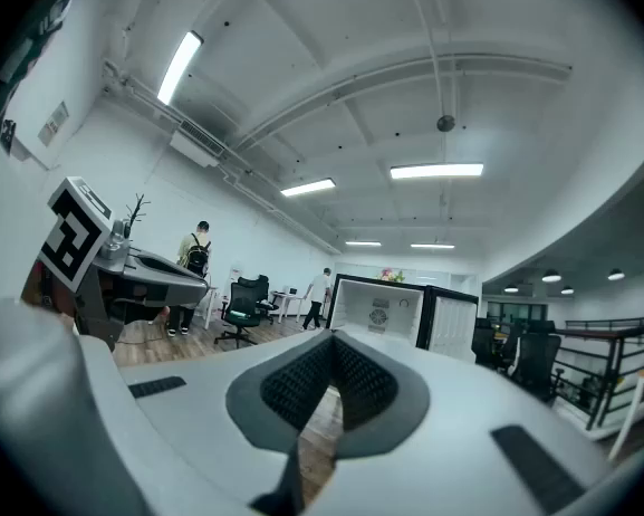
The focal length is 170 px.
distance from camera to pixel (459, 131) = 159 centimeters
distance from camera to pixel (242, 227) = 370 centimeters
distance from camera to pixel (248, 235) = 383 centimeters
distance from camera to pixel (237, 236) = 359 centimeters
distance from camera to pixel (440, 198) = 308 centimeters
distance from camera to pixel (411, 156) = 242 centimeters
